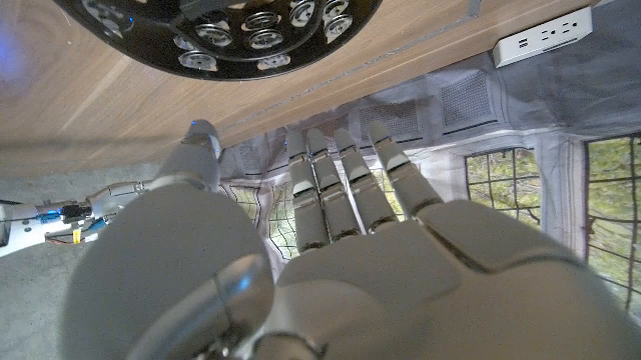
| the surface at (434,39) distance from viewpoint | 42.4 cm. |
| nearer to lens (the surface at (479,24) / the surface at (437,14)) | The surface at (437,14). |
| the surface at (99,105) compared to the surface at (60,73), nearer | The surface at (60,73). |
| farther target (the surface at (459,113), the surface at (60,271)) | The surface at (60,271). |
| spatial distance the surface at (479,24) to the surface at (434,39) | 7.4 cm. |
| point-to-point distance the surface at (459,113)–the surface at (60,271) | 137.9 cm. |
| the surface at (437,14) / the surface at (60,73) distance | 50.4 cm. |
